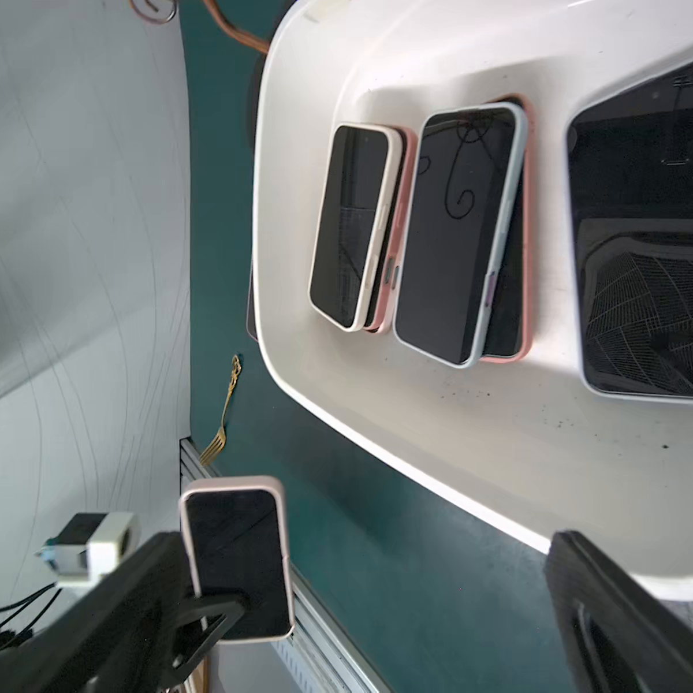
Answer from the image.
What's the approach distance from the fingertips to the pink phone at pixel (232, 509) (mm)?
146 mm
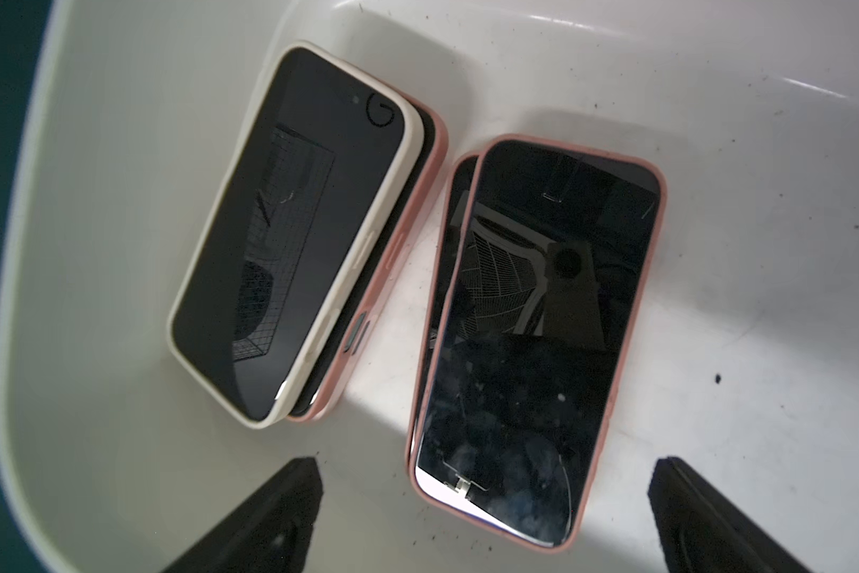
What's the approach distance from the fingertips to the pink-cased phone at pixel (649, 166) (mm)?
68 mm
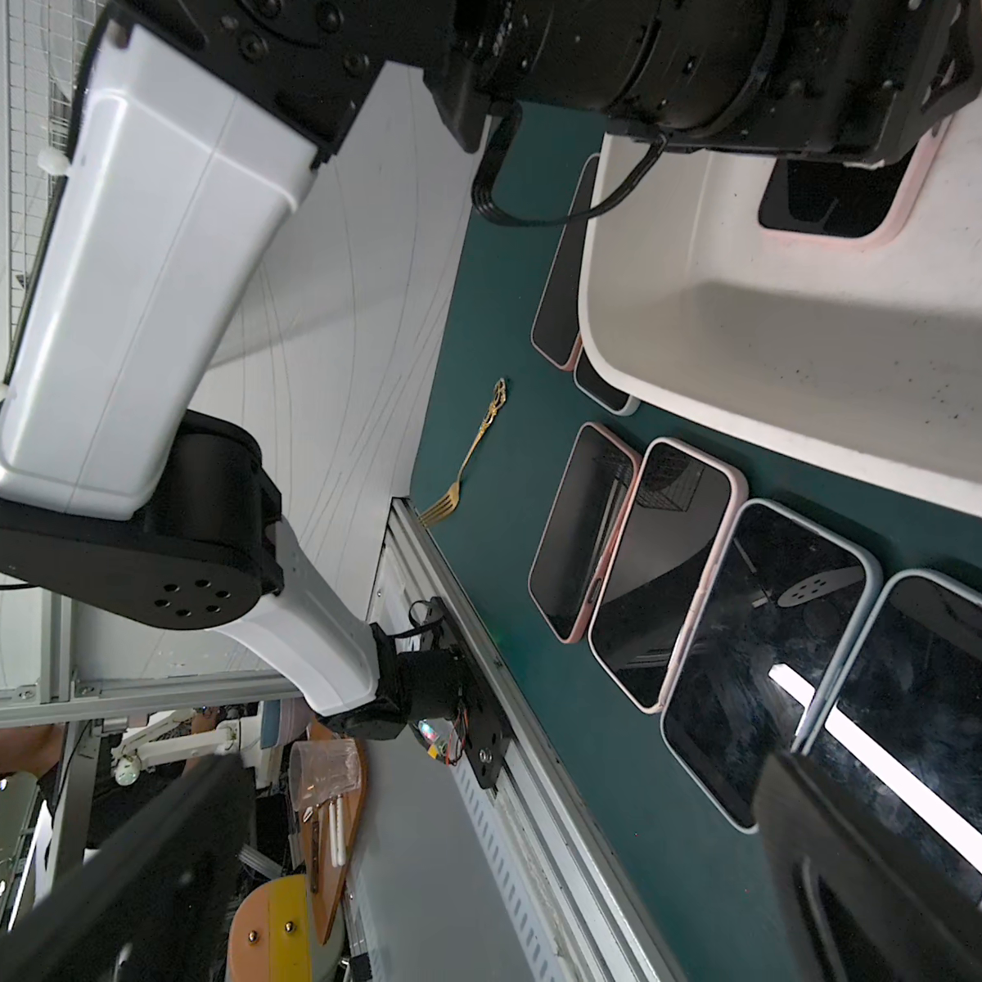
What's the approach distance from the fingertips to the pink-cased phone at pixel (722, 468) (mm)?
217 mm
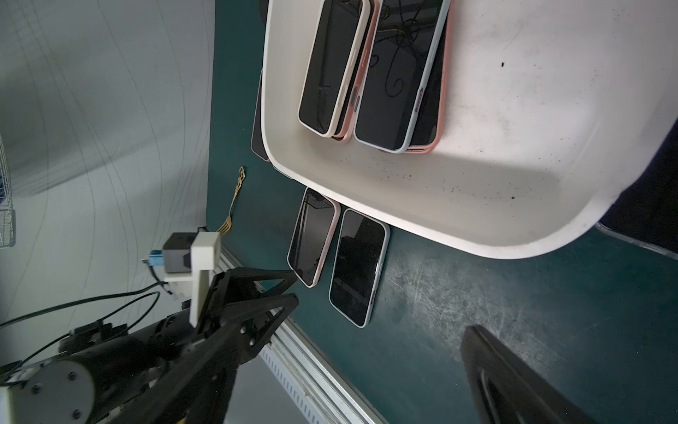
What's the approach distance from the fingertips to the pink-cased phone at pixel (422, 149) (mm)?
183 mm
